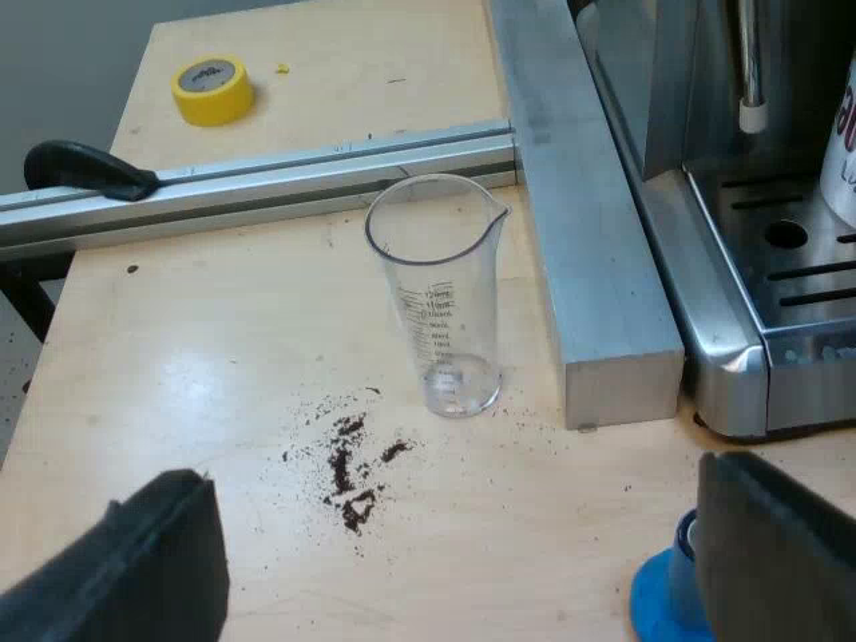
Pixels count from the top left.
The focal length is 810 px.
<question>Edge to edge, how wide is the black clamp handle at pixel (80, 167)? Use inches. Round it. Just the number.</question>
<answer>1</answer>
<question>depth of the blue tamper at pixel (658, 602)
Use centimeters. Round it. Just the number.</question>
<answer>31</answer>
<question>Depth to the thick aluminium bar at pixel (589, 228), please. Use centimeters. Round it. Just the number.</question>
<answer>40</answer>
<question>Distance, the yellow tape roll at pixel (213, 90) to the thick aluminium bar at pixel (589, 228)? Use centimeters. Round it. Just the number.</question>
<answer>32</answer>
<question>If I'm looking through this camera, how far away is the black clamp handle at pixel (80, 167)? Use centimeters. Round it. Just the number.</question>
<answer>50</answer>
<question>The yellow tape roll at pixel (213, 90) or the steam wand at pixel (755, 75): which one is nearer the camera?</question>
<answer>steam wand</answer>
